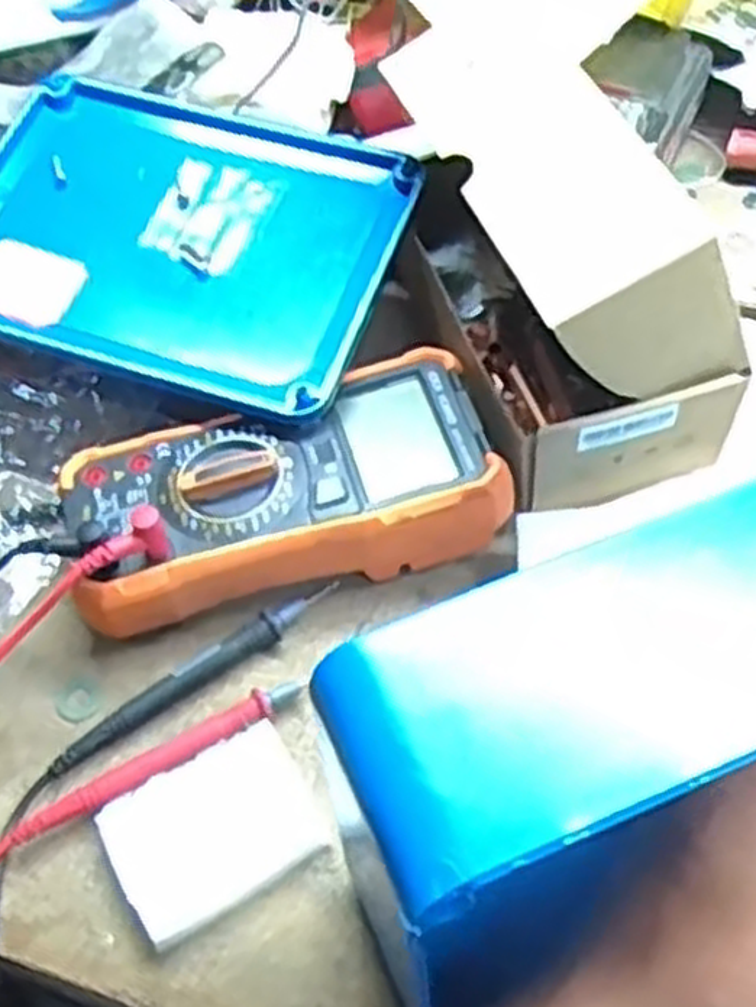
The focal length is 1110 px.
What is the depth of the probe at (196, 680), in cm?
43.1
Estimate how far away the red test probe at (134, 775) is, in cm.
41.0
